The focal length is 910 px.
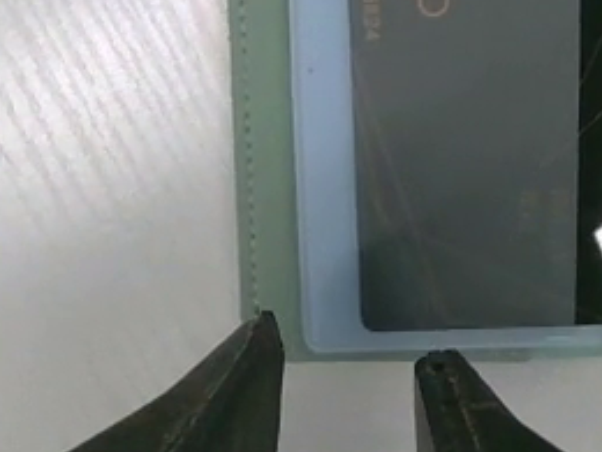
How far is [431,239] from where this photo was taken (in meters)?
0.17

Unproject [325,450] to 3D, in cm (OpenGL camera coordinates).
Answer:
(0.5, -4.9, -19.5)

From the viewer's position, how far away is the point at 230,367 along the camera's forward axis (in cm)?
13.2

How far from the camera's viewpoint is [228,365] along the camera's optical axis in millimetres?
132

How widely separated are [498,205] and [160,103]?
6.9 centimetres

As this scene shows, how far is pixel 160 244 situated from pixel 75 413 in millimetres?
43

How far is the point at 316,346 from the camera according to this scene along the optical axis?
186 mm

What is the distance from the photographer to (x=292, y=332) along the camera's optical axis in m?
0.19

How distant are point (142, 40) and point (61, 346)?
0.218 feet

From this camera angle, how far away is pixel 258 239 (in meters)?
0.19

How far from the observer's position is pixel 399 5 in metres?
0.17

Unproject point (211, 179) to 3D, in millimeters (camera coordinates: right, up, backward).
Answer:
(-18, 9, -185)

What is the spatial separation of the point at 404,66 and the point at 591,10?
0.04m

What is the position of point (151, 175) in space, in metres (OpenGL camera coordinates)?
(-0.030, 0.010, -0.186)

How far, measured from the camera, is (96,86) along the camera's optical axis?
7.23 inches

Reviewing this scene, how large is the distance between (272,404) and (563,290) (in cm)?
6.0

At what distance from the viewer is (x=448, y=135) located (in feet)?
0.57
